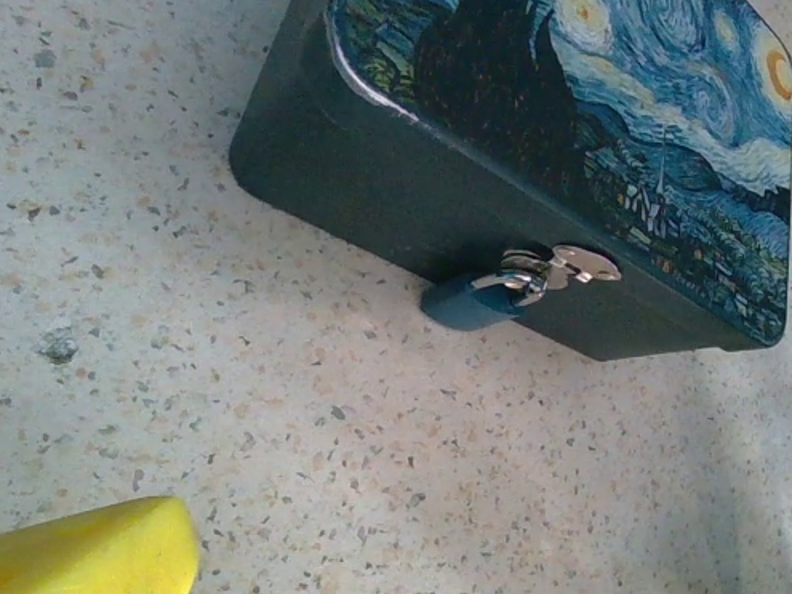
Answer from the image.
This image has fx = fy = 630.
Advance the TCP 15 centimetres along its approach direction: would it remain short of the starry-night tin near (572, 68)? No
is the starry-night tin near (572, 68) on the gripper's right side Yes
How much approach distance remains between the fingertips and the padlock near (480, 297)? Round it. About 11 centimetres
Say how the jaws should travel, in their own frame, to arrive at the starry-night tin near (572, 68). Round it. 2 centimetres to the right / 5 centimetres up / 10 centimetres forward
